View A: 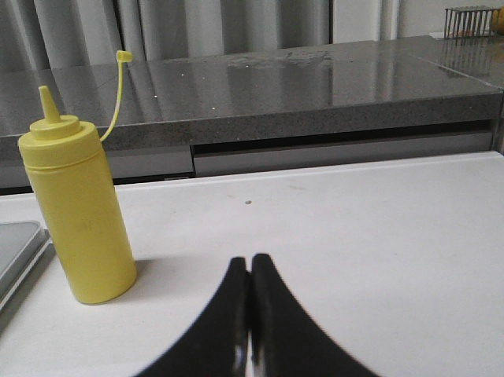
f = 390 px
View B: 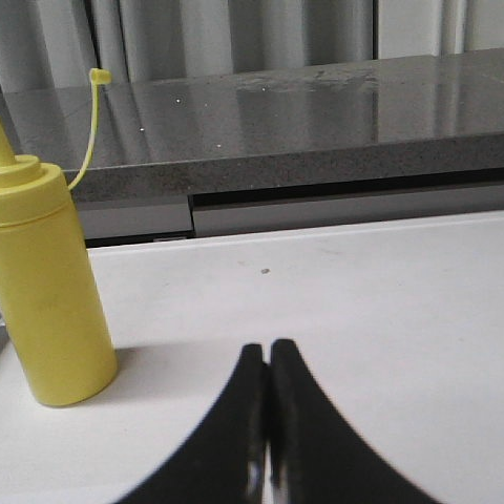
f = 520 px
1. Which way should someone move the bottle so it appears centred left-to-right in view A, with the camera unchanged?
right
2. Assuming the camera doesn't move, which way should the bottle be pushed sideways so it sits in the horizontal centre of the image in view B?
right
